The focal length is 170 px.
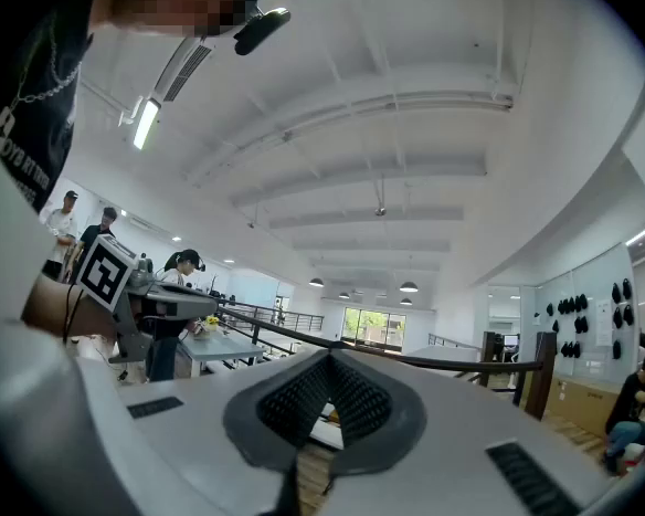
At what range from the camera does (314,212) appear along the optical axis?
4380 mm

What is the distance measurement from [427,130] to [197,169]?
13.446ft

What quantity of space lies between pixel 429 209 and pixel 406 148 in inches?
67.47

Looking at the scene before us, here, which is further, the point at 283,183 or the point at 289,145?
the point at 283,183

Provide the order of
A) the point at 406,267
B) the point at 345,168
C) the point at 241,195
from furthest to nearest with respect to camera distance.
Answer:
the point at 406,267 → the point at 241,195 → the point at 345,168

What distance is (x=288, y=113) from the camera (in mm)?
1746

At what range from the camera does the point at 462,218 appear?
2945 millimetres

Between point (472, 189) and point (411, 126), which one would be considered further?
point (472, 189)

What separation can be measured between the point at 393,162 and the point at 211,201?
445.3cm

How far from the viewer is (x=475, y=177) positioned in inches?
73.40

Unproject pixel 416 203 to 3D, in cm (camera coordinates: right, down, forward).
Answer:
(199.7, -117.6, 317.3)

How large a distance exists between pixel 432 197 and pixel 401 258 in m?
2.787

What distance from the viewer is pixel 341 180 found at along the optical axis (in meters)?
2.845

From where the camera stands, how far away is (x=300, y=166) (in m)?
2.843

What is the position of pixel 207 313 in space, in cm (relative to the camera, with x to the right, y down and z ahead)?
(-17.1, 7.9, 21.3)

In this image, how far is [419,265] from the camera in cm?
543.5

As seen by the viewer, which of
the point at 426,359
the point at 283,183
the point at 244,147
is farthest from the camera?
the point at 283,183

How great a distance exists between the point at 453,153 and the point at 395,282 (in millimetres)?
5098

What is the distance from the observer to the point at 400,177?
238.9 centimetres

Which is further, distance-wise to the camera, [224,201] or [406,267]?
[406,267]

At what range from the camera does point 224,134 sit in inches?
81.46

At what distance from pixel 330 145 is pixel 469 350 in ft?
12.816

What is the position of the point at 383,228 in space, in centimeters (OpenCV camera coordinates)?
(163.2, -80.9, 426.2)
